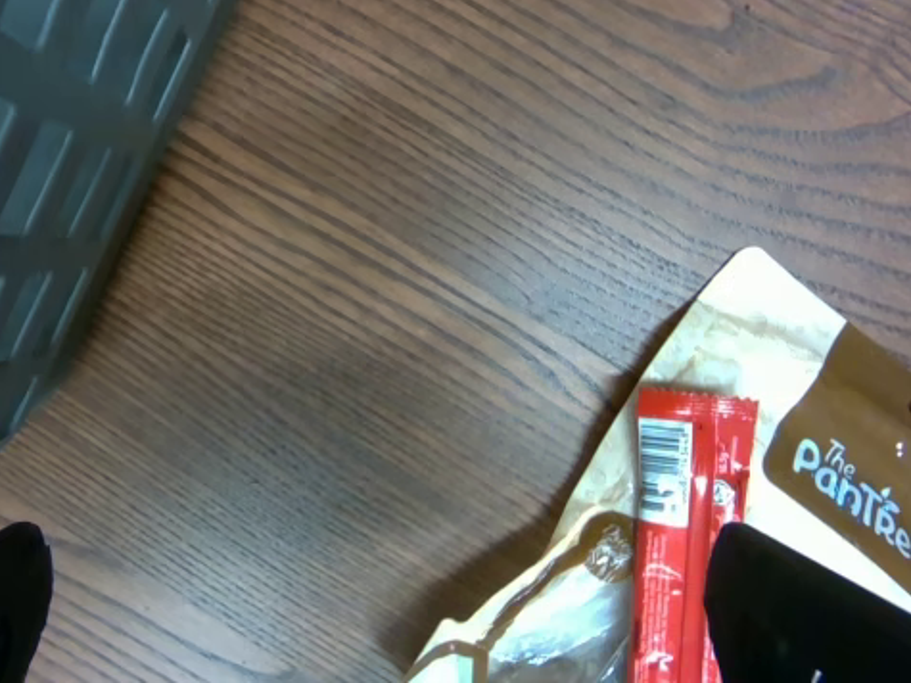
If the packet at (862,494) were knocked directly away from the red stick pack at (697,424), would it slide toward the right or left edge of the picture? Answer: right
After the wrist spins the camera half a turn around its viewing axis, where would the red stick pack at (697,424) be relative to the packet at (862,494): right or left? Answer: right
